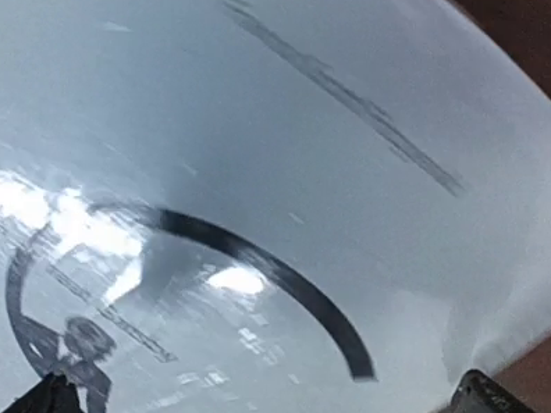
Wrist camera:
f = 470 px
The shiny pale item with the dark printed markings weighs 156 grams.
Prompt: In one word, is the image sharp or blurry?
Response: Blurry

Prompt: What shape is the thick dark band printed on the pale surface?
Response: It is a curved arc, like part of a circle.

Prompt: How far into the scene is point (135, 123), counting from the camera?
Response: about 108 millimeters

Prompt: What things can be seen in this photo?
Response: A shiny pale surface with dark printed markings, a brown surface behind it, and dark gripper tips at the bottom edge.

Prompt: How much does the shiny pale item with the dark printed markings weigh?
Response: It weighs 156 grams.

Prompt: Report the depth value at point (408, 285).
Response: about 116 millimeters

Prompt: Which is more close to camera, the point at (249, 171) or point (518, 17)?
Response: point (518, 17)

Prompt: How far does point (419, 149) lie from the point of view of this shot?
Response: about 100 millimeters

